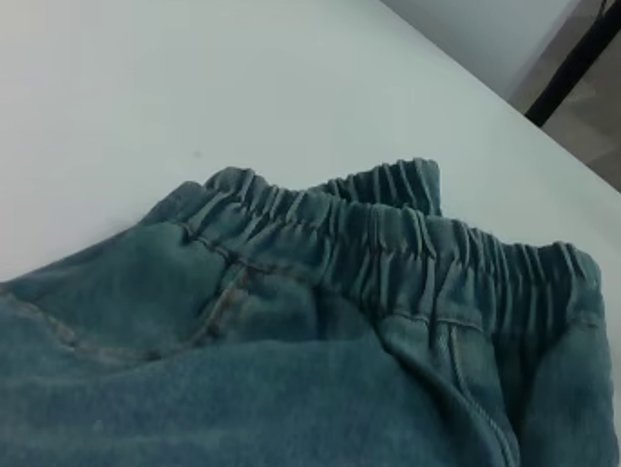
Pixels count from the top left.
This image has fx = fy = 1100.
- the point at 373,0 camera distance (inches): 35
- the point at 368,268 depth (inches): 16
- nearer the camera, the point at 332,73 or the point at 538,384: point at 538,384
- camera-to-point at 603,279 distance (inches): 27
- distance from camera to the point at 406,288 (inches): 16
